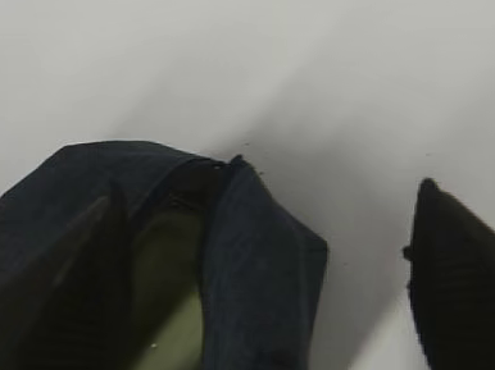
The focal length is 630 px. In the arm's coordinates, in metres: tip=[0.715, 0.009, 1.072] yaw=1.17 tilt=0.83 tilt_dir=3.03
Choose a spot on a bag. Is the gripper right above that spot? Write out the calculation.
Bag: pixel (87, 291)
Where the gripper would land: (399, 305)
Offset right in the picture ~ -0.019 m
Offset up in the picture ~ -0.011 m, after correcting for the viewing angle (in raw pixels, the point is above the landing spot)
Picture right, in the arm's axes = (cos(yaw), sin(yaw)) = (cos(1.17), sin(1.17)) = (0.390, 0.921)
Picture up, in the arm's axes = (-sin(yaw), cos(yaw)) = (-0.921, 0.390)
Move = offset right * picture right + offset up * picture up = -0.019 * (0.390, 0.921) + (-0.011) * (-0.921, 0.390) = (0.003, -0.022) m
Target = tip + move = (0.715, 0.009) + (0.003, -0.022) = (0.718, -0.013) m
Distance to move = sqrt(0.003**2 + (-0.022)**2) = 0.022 m
Lined up (within 0.02 m)? 0.022 >= 0.02, so no
